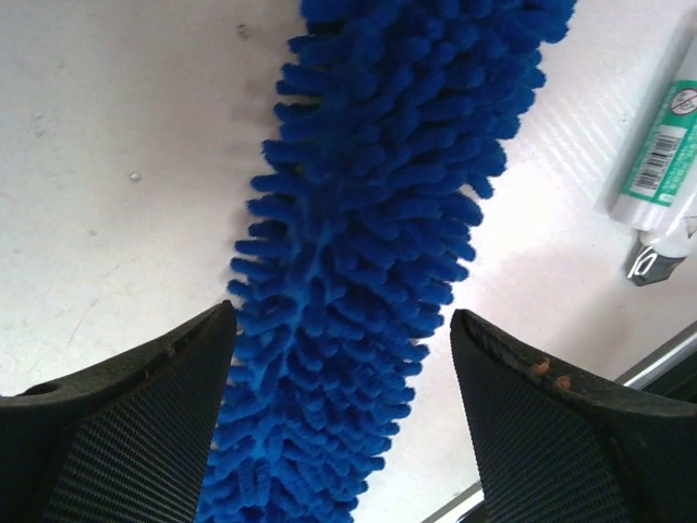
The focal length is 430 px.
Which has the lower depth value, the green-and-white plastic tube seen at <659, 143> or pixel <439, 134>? Should be pixel <439, 134>.
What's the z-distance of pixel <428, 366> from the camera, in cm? Close to 22.6 cm.
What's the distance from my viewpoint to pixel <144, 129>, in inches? 7.2 in, roughly.
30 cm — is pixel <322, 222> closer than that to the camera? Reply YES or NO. YES
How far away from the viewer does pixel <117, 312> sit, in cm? Maybe 21.2 cm.
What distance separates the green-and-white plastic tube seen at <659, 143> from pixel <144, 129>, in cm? They're about 21.5 cm apart.
